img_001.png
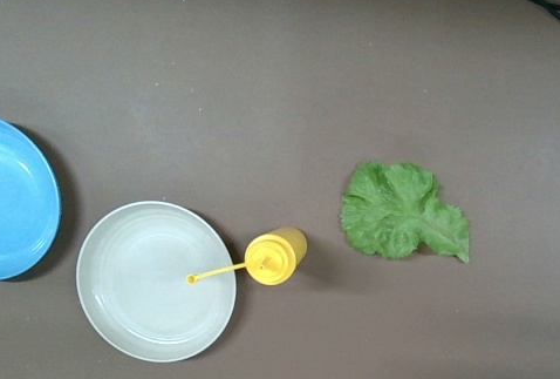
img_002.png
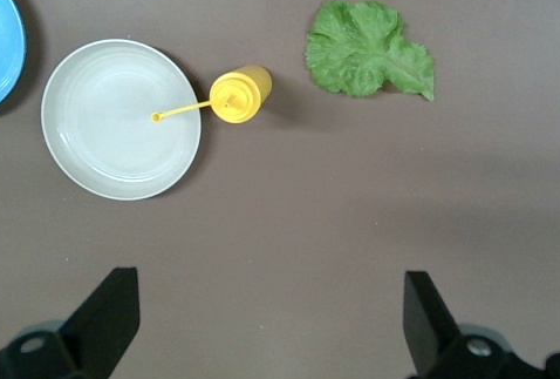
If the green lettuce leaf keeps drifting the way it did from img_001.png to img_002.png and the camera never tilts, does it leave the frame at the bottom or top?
Top
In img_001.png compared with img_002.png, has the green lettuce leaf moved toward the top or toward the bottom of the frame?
Toward the bottom
